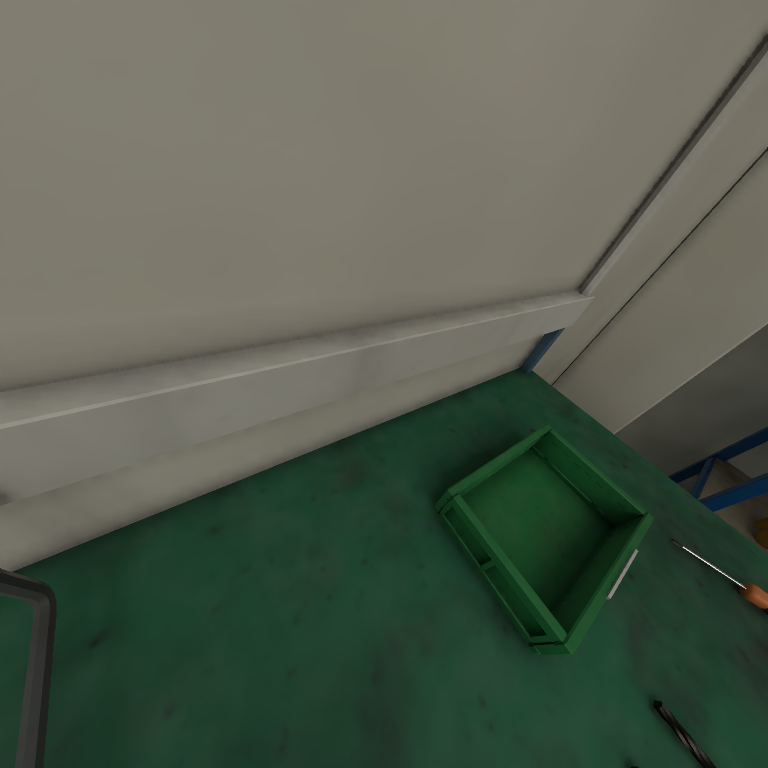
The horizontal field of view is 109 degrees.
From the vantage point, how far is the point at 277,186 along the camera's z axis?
0.190m

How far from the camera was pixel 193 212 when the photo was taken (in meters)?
0.175

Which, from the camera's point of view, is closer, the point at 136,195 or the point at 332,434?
the point at 136,195

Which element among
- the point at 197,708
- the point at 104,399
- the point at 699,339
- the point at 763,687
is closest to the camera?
the point at 104,399

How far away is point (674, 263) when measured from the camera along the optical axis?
0.842m

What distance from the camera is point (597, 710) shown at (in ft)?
1.016

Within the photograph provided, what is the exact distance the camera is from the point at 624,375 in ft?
3.335

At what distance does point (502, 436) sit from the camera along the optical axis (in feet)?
1.904

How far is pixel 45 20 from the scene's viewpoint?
11.1 centimetres

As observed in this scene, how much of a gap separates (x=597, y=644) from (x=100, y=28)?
0.683m

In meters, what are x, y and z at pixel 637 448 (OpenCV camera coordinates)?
(1.403, 0.357, 1.492)

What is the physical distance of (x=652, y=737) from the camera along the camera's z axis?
303 mm

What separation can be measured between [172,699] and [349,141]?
1.662ft

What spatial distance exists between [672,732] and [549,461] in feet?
1.093

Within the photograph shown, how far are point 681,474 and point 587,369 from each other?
0.777 meters

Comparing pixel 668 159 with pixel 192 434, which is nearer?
pixel 192 434

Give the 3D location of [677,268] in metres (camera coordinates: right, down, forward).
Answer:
(0.915, -0.360, 0.840)

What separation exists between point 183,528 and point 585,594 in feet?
1.711

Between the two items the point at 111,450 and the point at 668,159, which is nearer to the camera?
the point at 111,450

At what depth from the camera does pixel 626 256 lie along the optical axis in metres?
0.653

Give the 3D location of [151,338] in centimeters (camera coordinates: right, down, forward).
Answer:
(-18.3, -3.6, 21.2)

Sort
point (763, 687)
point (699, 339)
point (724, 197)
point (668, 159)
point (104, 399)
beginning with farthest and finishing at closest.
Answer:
point (699, 339) → point (724, 197) → point (668, 159) → point (763, 687) → point (104, 399)

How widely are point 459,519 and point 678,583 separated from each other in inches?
15.26
